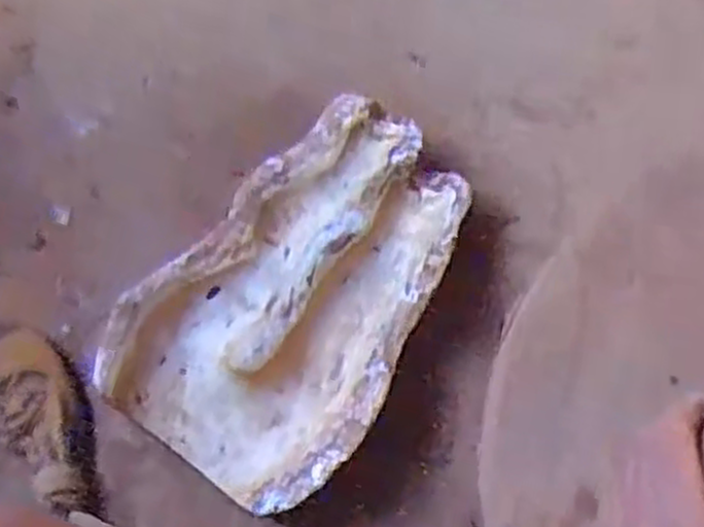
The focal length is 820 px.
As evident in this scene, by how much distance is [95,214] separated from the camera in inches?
31.71

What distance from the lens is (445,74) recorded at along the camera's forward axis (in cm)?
85.9

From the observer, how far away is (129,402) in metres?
0.676

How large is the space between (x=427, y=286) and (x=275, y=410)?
165 millimetres

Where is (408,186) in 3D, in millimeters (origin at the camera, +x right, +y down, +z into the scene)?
(50, -69, 732)

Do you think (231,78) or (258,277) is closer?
(258,277)

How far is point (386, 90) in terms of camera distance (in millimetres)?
856

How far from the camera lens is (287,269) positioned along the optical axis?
2.362 ft

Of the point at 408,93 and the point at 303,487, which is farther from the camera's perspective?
the point at 408,93

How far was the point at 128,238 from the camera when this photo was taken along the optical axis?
2.680 ft

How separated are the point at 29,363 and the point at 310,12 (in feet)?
1.460

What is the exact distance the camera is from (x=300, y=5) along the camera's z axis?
33.11 inches

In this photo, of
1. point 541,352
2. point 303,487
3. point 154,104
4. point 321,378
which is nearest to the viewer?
point 541,352

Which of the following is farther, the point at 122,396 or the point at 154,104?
the point at 154,104

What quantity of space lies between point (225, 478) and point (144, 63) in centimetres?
41.7

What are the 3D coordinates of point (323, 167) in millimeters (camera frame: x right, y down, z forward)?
(-26, -87, 739)

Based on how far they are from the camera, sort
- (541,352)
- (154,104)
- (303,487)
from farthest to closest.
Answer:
(154,104), (303,487), (541,352)

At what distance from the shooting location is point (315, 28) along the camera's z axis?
0.847 metres

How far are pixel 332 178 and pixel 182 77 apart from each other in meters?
0.211

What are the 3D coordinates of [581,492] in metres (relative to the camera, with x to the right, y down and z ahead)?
(0.121, 0.121, 0.443)

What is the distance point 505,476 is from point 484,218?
0.321 m

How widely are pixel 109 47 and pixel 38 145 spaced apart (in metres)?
0.119

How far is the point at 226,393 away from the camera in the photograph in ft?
2.234
